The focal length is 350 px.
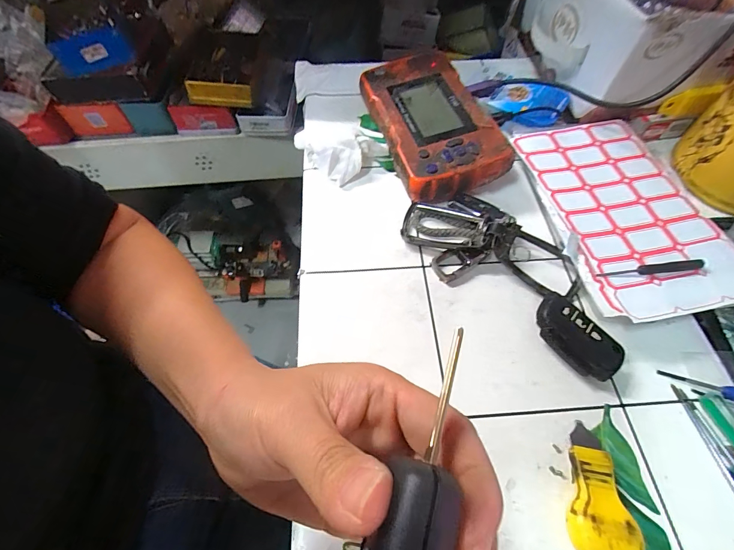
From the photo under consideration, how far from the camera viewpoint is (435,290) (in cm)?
28.8

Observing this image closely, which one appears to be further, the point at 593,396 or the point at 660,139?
the point at 660,139

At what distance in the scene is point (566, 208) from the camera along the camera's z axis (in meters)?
0.295

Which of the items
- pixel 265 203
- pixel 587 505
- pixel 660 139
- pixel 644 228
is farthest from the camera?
pixel 265 203

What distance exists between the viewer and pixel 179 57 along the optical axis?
0.626m

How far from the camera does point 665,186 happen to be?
310mm

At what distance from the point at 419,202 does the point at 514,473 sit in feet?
0.726

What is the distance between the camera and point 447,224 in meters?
0.316

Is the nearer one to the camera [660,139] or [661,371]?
[661,371]

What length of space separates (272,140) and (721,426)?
2.048ft

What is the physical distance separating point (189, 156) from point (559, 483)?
66.7 cm

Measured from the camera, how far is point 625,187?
0.308 metres

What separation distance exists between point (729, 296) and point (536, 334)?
5.42 inches

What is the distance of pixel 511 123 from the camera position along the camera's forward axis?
0.357 m

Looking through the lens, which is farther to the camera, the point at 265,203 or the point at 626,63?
the point at 265,203

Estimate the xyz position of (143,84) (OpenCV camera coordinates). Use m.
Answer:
(-0.337, -0.288, 0.529)

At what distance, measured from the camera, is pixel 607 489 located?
0.679 feet

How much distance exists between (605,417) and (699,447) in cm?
5.6

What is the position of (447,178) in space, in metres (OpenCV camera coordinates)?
(0.069, -0.083, 0.302)

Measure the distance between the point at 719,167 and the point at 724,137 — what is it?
0.026 meters

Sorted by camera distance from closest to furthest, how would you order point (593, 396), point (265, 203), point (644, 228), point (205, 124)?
1. point (593, 396)
2. point (644, 228)
3. point (205, 124)
4. point (265, 203)

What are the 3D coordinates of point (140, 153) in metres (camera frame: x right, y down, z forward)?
(-0.389, -0.208, 0.601)

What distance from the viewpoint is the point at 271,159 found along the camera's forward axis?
0.621 metres
